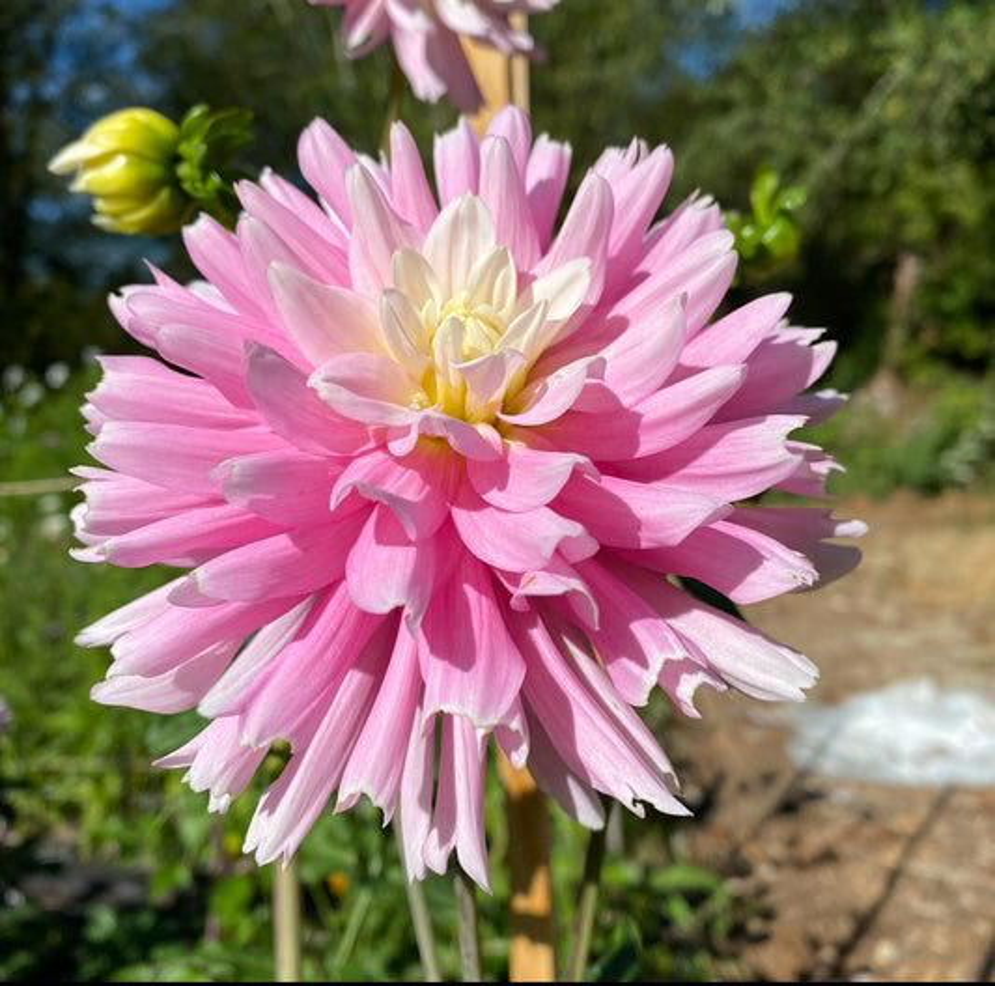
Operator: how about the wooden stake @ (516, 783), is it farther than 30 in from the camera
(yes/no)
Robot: No
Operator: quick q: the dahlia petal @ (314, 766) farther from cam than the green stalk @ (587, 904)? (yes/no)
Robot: No
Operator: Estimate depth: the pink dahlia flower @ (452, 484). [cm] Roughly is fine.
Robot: 36
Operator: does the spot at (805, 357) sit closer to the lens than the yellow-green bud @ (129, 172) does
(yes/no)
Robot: Yes
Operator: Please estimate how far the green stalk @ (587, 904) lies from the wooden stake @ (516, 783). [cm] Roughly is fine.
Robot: 5
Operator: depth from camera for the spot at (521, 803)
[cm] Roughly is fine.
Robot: 47
